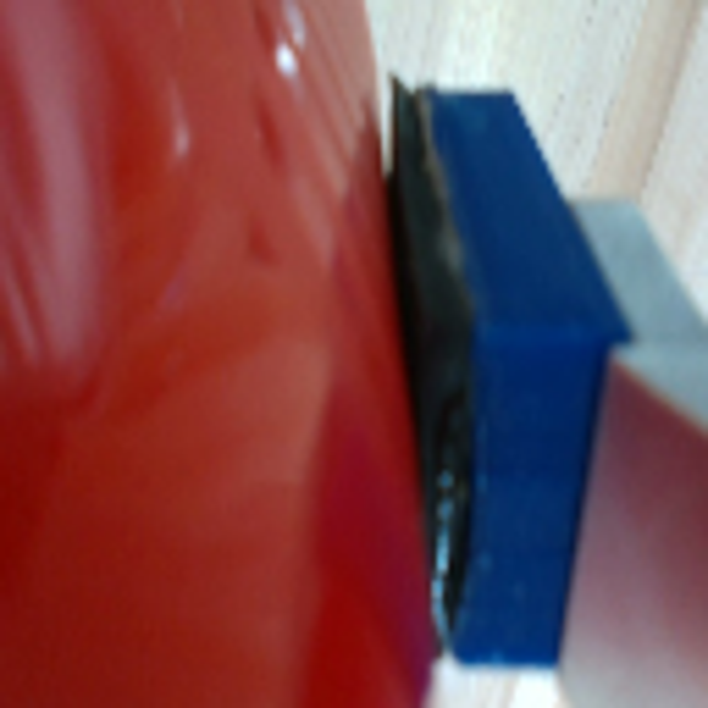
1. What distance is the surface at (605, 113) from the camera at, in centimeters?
around 37.5 centimeters
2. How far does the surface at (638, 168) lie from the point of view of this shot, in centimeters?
around 38.9 centimeters
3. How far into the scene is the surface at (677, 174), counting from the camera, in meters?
around 0.391 meters
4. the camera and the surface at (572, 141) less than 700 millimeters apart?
yes
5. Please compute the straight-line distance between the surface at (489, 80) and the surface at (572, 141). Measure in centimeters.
around 5.5 centimeters
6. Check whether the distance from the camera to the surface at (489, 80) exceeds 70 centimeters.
no
